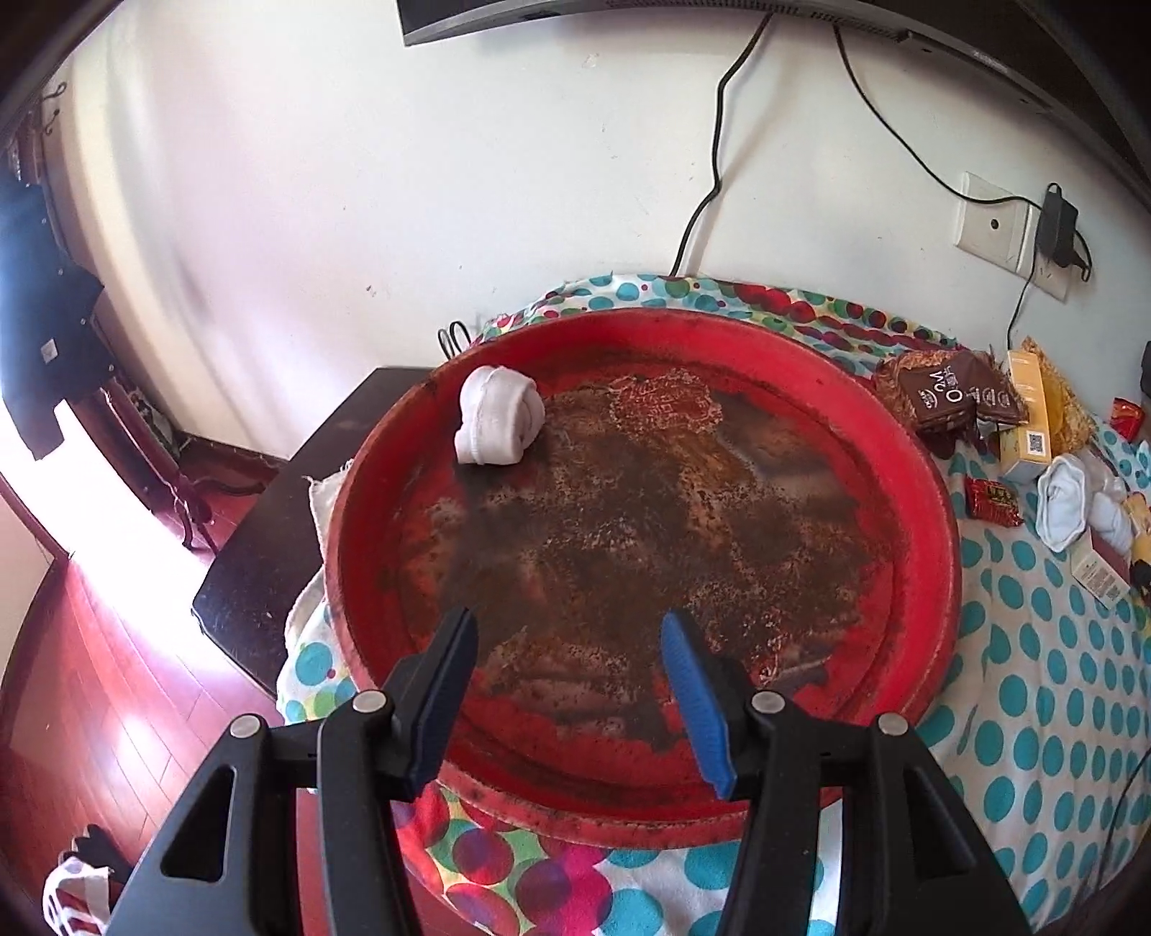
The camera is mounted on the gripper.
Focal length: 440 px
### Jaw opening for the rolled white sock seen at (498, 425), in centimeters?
4.9

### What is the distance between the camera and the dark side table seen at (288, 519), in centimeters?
46.5

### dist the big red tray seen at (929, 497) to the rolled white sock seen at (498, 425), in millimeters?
238

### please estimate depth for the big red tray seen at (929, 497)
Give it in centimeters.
17.7

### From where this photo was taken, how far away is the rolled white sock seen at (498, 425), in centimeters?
23.3

